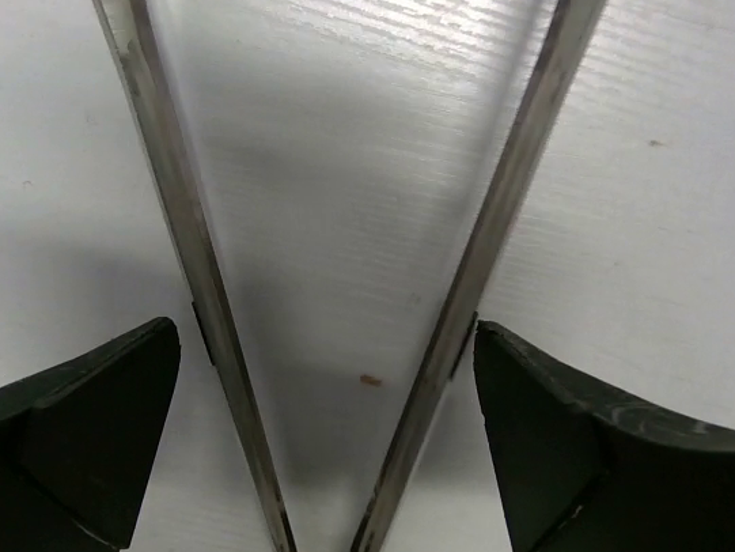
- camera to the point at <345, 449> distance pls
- Its depth is about 6.7 inches.
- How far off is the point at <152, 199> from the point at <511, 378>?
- Somewhere around 4.0 inches.
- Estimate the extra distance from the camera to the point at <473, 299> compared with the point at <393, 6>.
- 1.1 inches.
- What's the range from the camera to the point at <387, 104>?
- About 5.3 inches.
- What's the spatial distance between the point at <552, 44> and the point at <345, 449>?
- About 5.1 inches, straight-line.
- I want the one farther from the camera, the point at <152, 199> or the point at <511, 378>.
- the point at <152, 199>
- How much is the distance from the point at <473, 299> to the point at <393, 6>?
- roughly 3.1 inches
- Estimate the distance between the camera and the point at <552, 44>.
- Somewhere near 5.1 inches.
